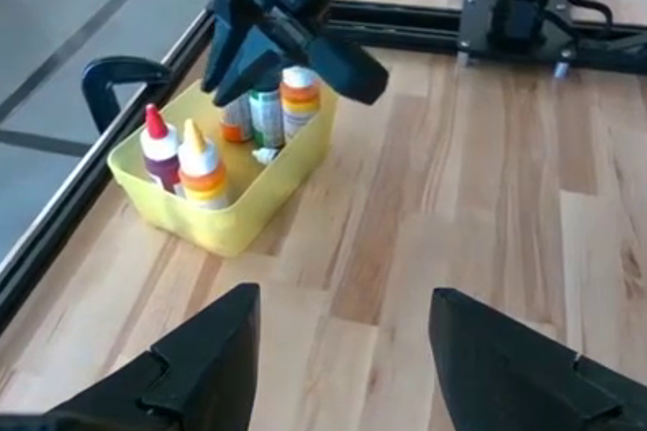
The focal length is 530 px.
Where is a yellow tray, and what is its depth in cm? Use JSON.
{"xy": [225, 230], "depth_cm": 41.2}
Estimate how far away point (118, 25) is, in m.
2.499
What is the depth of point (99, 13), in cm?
259.0
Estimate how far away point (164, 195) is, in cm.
41.0
